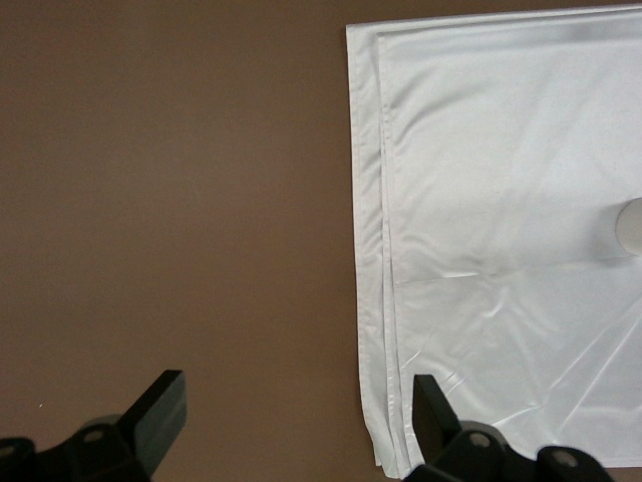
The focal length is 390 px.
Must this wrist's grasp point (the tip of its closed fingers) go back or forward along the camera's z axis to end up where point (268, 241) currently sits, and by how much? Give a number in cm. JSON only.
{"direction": "forward", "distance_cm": 41.7}

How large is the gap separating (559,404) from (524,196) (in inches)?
13.41

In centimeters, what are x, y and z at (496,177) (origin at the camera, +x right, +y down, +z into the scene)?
(25.1, -9.9, 56.5)

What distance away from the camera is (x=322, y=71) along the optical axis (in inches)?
21.41

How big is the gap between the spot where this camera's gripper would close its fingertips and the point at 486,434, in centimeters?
8.1

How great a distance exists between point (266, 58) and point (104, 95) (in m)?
0.237

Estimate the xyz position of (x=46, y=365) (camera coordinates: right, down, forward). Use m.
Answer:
(-0.441, 0.190, 0.612)

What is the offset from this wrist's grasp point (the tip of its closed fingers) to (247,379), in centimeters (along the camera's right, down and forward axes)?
(-11.2, 15.0, 45.1)

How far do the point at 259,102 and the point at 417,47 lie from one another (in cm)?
23.4

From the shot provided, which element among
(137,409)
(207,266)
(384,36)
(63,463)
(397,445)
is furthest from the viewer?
(397,445)

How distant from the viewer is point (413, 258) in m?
0.583

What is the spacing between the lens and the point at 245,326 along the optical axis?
602 mm

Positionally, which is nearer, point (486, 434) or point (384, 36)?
point (486, 434)

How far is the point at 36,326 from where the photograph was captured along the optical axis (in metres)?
0.602

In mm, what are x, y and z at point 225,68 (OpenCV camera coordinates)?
(-139, -248, 543)

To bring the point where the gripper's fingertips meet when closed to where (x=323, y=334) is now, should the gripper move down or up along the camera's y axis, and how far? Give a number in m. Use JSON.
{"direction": "down", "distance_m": 0.077}

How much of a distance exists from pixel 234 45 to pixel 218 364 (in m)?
0.472

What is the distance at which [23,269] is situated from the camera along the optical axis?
1.929 ft

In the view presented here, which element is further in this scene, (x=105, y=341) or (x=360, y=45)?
(x=105, y=341)

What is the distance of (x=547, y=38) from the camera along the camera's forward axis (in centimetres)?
53.4

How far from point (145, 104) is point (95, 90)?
0.240ft

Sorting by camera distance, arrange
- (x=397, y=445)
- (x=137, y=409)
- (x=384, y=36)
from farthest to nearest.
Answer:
(x=397, y=445), (x=384, y=36), (x=137, y=409)

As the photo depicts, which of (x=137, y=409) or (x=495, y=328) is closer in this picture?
(x=137, y=409)

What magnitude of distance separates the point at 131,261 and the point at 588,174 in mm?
690

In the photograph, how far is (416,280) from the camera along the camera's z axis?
1.931ft

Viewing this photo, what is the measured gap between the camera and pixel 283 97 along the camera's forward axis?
0.549 metres

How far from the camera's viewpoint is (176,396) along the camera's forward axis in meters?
0.144
